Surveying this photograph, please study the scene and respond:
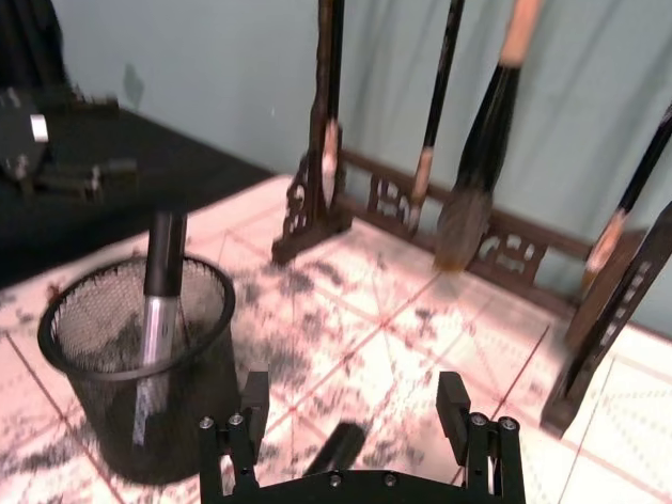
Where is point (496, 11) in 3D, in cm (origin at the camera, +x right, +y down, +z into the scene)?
(13.0, -19.5, 33.8)

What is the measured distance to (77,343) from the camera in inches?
9.15

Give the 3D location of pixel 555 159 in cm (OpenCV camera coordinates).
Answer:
(18.1, -7.7, 34.6)

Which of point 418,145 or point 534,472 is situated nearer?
point 534,472

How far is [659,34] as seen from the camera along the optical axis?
28.1 cm

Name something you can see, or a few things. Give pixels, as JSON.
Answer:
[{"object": "pen holder", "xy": [197, 391]}]

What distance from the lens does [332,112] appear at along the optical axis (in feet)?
1.119

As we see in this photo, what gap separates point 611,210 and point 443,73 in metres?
0.183

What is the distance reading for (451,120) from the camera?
1.279 ft

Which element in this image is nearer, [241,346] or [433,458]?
[433,458]

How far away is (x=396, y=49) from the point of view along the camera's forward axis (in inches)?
15.76

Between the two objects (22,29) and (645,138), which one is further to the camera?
(22,29)

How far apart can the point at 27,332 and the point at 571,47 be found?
49.8cm

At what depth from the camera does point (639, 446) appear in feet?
0.960

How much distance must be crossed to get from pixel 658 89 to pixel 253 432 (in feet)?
1.120

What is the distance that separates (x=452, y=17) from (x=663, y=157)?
0.187m

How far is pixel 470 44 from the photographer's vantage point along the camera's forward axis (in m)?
0.357

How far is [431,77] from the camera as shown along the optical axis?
38.8cm
